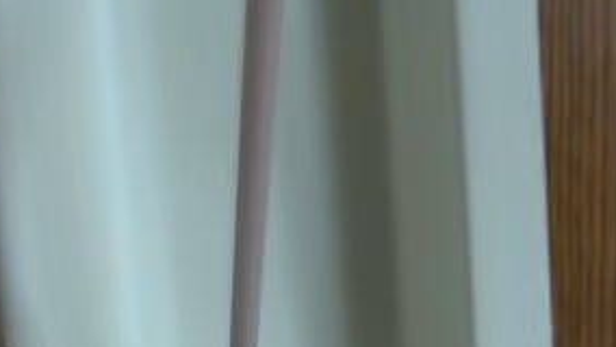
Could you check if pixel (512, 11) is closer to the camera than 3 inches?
No.
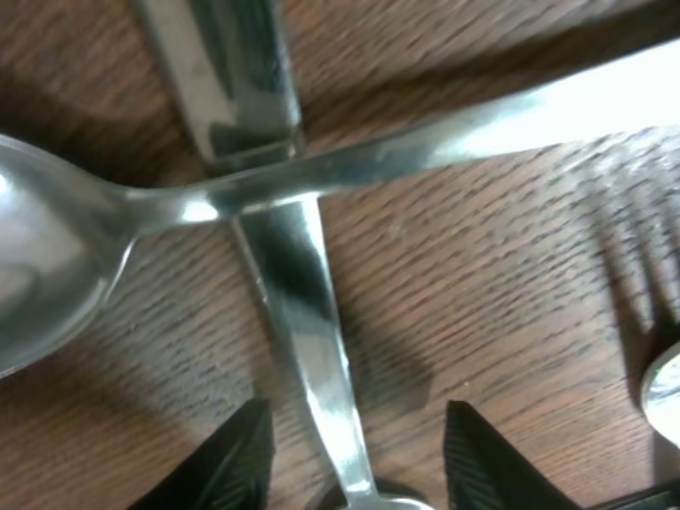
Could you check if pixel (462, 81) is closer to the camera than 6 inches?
Yes.
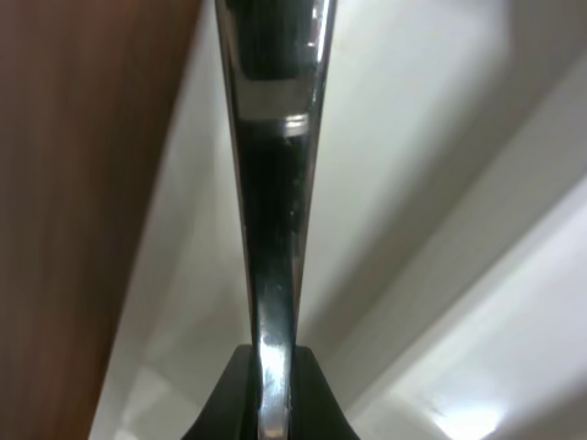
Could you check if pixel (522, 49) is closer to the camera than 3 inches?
No.
